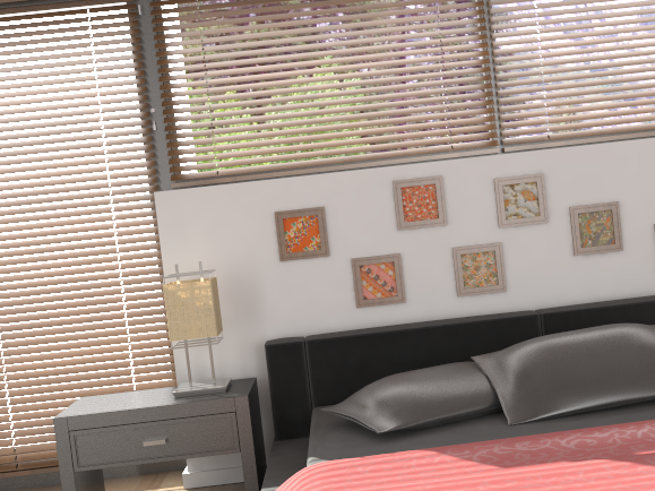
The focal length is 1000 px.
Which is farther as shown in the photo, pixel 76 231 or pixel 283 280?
pixel 76 231

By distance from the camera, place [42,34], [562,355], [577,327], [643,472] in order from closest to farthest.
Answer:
[643,472] < [562,355] < [577,327] < [42,34]

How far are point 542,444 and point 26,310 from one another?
8.07 ft

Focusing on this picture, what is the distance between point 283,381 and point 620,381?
4.27ft

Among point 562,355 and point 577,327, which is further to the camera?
point 577,327

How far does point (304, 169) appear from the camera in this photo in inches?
169

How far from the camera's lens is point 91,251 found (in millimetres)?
4329

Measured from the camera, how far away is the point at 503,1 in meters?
4.27

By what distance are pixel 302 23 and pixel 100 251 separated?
4.26ft

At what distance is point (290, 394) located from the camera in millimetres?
3871

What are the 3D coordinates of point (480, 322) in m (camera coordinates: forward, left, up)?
(3.86, -0.59, -0.30)

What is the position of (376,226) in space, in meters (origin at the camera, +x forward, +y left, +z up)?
(4.03, -0.20, 0.07)

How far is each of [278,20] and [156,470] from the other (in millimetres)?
2015

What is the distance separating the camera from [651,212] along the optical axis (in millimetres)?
4023

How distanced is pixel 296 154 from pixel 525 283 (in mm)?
1114

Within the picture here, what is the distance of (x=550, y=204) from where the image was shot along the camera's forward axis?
4.03m

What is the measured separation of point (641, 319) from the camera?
3.85 meters

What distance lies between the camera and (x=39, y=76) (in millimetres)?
4288

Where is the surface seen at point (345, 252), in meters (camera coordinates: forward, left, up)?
(4.04, -0.07, -0.03)

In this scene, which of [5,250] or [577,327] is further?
[5,250]

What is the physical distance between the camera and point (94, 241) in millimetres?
4336

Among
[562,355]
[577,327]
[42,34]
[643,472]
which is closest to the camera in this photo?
[643,472]

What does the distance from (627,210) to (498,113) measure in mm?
709
